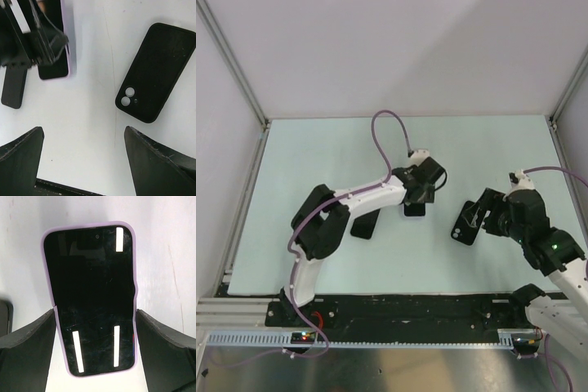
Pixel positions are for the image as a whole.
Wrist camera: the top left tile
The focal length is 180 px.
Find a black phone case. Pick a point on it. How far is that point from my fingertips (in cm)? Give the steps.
Where the fingertips would meet: at (81, 127), depth: about 14.9 cm
Black phone case: at (158, 72), depth: about 28.5 cm
Forward = object depth - fingertip depth = 28.5 - 14.9 = 13.6 cm
Right of the fingertips: about 12.2 cm
Down from the fingertips: about -7.2 cm
Straight-line distance = sqrt(forward^2 + right^2 + down^2) = sqrt(13.6^2 + 12.2^2 + (-7.2)^2) = 19.6 cm
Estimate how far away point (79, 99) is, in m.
0.371
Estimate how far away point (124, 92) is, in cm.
31.9
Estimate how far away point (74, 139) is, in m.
0.376
